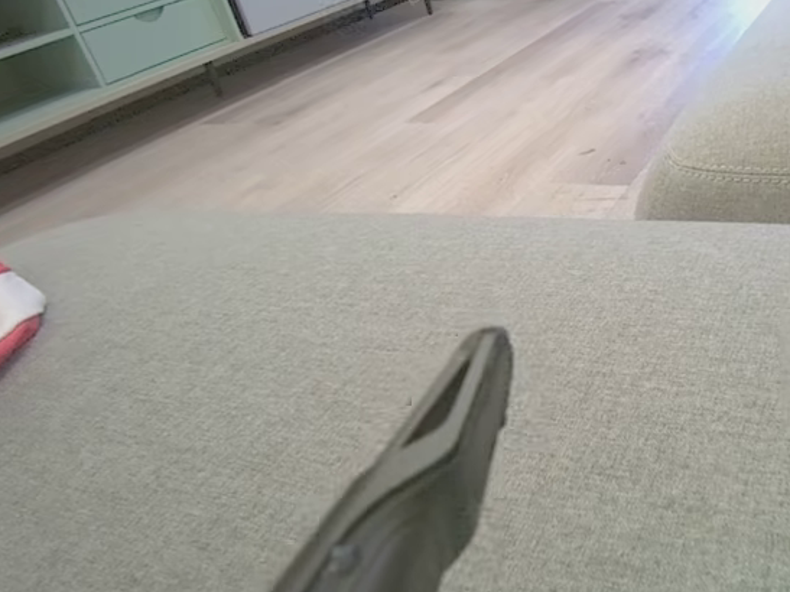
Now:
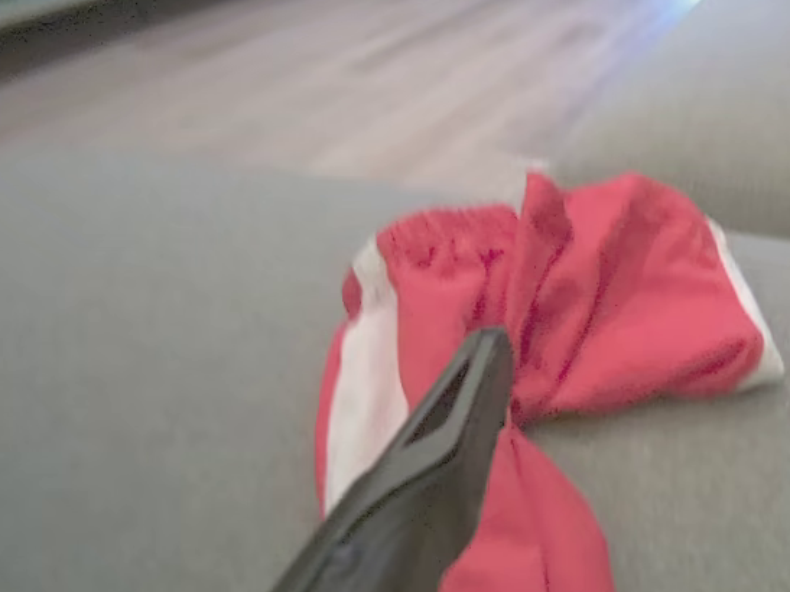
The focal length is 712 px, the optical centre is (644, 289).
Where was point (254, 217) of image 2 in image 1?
[312, 262]
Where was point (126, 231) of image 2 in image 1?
[165, 293]
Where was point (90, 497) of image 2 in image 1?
out of view
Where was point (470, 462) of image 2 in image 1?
on the gripper
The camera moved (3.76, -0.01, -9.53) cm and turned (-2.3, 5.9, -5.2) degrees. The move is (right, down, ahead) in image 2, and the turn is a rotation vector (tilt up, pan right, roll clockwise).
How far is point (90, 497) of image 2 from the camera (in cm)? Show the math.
Same point in image 1: out of view, so can't triangulate
Estimated depth ≈ 25.1 cm
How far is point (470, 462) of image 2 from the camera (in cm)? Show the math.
Same point in image 1: it moves with the camera, so can't triangulate
Estimated depth ≈ 8.5 cm
